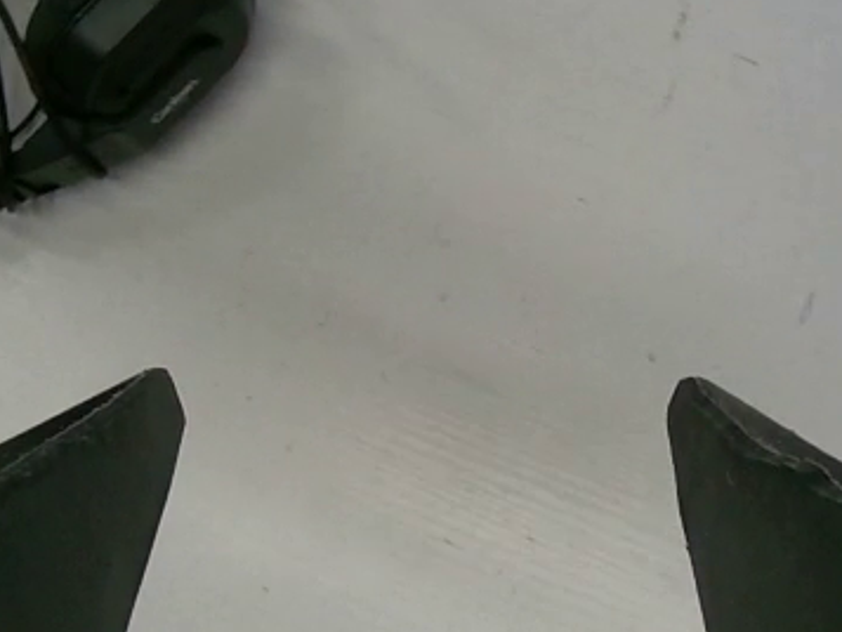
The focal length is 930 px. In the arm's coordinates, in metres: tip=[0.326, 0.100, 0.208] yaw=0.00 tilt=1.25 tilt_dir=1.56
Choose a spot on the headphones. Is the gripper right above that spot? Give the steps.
Headphones: at (135, 24)
Where the gripper would land: (431, 533)
Error right in the picture ≈ -0.105 m
Error up in the picture ≈ 0.163 m
Picture right, in the arm's axes = (cos(yaw), sin(yaw)) = (cos(0.00), sin(0.00)) = (1.000, 0.000)
Picture up, in the arm's axes = (-sin(yaw), cos(yaw)) = (0.000, 1.000)
Move = error right × picture right + error up × picture up = -0.105 × (1.000, 0.000) + 0.163 × (0.000, 1.000) = (-0.105, 0.163) m
New position = tip + move = (0.326, 0.100) + (-0.105, 0.163) = (0.221, 0.263) m
Length of the move = √((-0.105)² + 0.163²) = 0.194 m
Lined up (within 0.02 m)? 0.194 ≥ 0.02, so no
